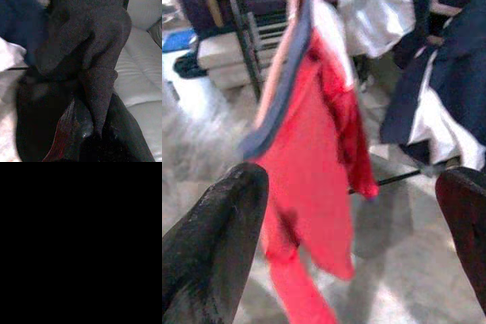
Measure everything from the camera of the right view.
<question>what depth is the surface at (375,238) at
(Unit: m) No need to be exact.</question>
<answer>0.89 m</answer>
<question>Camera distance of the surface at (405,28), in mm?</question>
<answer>399 mm</answer>
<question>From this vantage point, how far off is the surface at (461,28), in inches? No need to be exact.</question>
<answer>13 in</answer>
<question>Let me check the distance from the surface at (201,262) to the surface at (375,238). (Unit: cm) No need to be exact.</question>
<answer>88 cm</answer>
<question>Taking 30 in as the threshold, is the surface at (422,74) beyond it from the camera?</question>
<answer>no</answer>
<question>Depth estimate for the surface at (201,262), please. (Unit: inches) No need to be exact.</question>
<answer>2 in</answer>
